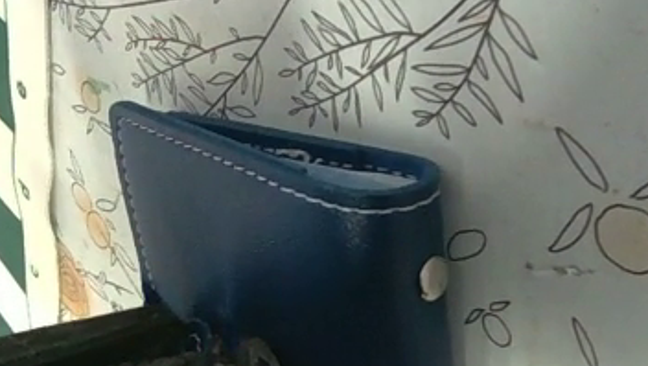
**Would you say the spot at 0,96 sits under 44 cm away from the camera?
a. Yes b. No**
a. Yes

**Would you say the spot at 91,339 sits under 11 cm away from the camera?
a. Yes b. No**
b. No

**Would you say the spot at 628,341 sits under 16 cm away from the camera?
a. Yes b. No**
a. Yes

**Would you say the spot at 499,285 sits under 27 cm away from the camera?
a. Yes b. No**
a. Yes

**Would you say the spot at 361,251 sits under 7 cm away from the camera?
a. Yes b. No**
b. No

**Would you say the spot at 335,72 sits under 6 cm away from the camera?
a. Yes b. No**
b. No

